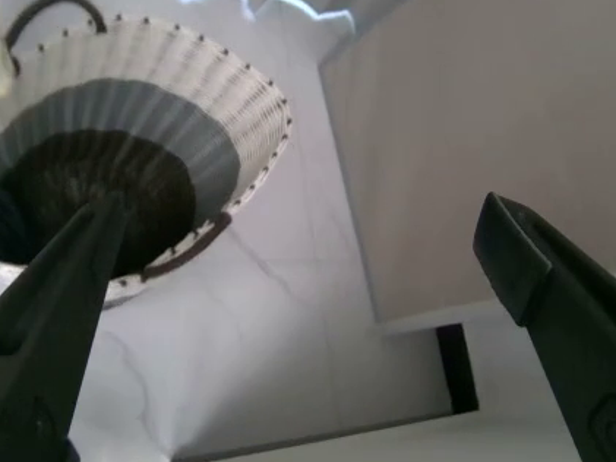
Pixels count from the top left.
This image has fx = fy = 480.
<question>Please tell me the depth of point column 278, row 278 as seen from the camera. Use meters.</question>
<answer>approximately 1.126 m</answer>
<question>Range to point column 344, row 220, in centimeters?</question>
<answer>approximately 128.4 cm</answer>
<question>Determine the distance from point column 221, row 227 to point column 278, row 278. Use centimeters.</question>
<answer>approximately 54.4 cm</answer>
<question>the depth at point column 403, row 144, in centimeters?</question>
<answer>approximately 118.0 cm</answer>
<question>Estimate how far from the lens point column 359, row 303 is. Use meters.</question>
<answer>approximately 1.227 m</answer>
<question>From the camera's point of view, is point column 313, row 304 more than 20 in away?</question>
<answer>yes</answer>
